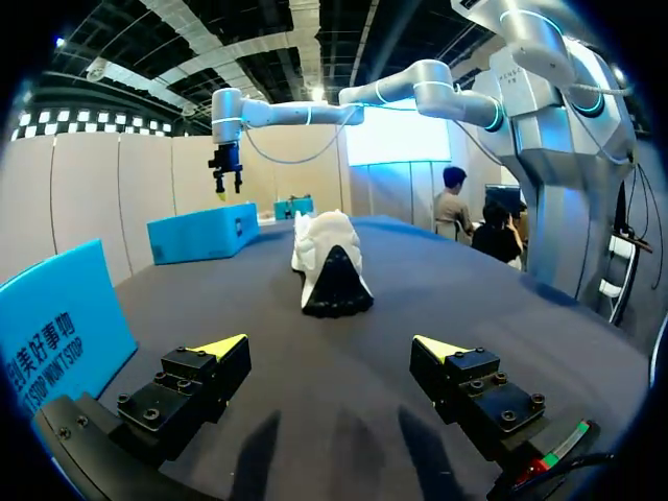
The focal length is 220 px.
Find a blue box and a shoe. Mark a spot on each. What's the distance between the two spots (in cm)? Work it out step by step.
Blue box: at (286, 209), depth ≈ 189.6 cm
Shoe: at (326, 255), depth ≈ 25.0 cm
Gap in the image plane ≈ 56.9 cm
Depth gap = 189.6 - 25.0 = 164.6 cm
Total distance = √(gap in the image plane² + depth gap²) = √(56.9² + 164.6²) = 174.2 cm
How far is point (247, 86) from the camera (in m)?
3.90
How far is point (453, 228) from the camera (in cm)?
184.5
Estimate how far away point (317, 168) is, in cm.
246.6
